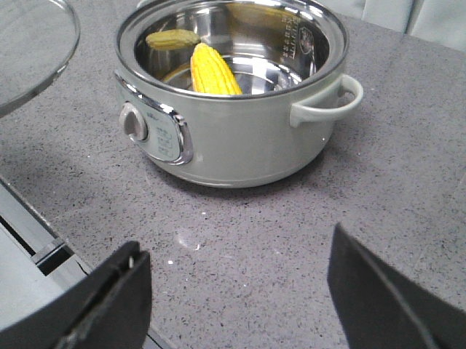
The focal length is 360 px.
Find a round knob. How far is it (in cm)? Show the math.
Position in the image: (132, 120)
Edges: (123, 105), (142, 140)
Span in pixels = √((142 − 123)² + (140 − 105)²) = 40 px
Physical span ≈ 3.8 cm
Distance from the camera = focal length × physical span / span in pixels = 360 × 3.8 / 40 = 34.2 cm
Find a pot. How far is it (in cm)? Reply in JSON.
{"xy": [284, 47], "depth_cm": 45.2}
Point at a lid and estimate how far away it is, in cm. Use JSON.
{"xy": [39, 29], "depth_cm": 31.6}
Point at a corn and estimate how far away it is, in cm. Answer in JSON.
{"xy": [172, 39], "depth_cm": 43.9}
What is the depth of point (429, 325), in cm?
6.6
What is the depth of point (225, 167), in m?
0.348
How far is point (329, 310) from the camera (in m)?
0.308
